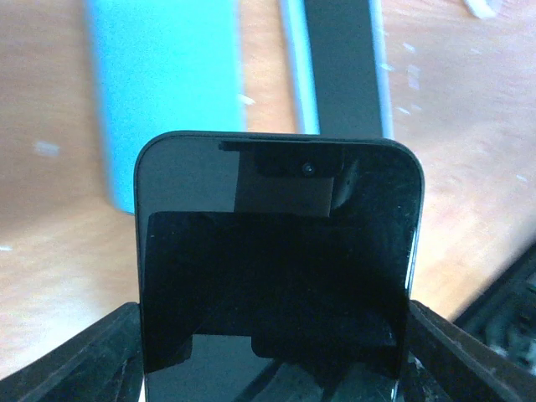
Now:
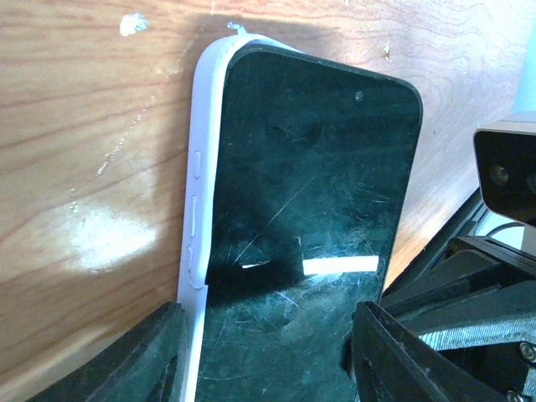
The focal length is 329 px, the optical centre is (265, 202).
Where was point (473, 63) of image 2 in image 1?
[485, 135]
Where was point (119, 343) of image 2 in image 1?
on the gripper
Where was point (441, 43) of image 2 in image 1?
[439, 145]
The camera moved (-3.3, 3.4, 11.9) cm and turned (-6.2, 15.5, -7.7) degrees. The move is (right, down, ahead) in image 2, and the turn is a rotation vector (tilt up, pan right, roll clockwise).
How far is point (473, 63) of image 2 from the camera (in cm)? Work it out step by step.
In image 1: (485, 135)
Lens distortion: small
Corrected for the turn = (485, 135) rotated by (6.2, -15.5, 7.7) degrees = (385, 130)
Disparity in x = 385 - 473 = -88 px
Pixels from centre = 385 - 265 = 120 px
Depth = (focal length * move right - pixels from centre * move ahead) / disparity = (329 * (-3.3) - 120 * 11.9) / (-88) = (-1085.7 - 1428) / (-88) = -2513.7 / (-88) = 28.6 cm
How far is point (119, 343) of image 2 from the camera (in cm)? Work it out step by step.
In image 1: it moves with the camera, so can't triangulate
Depth ≈ 6.7 cm
